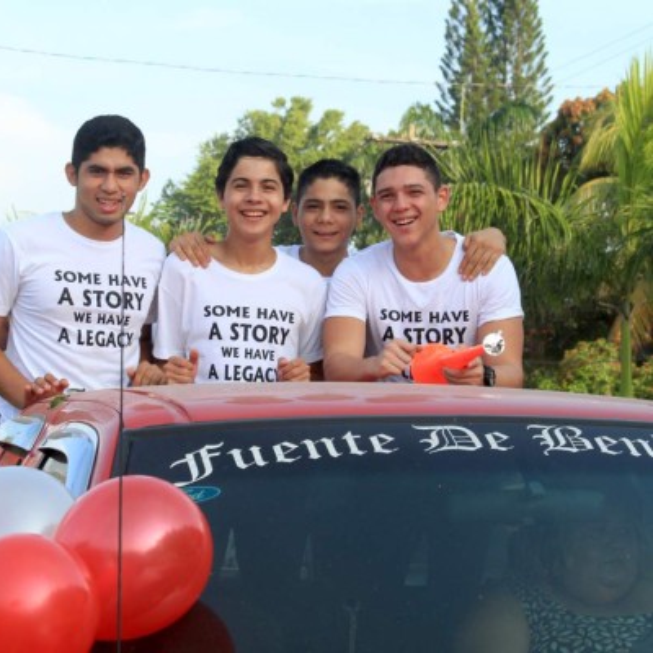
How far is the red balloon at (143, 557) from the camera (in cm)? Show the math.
Opposite edges: (106, 480), (168, 627)
Real span ~ 26.5 cm
Span in pixels = sqrt((168 - 106)**2 + (627 - 480)**2) = 160 px
Focal length ~ 1510 px
Distance = focal length * real span / span in pixels = 1510 * 26.5 / 160 = 250.1 cm
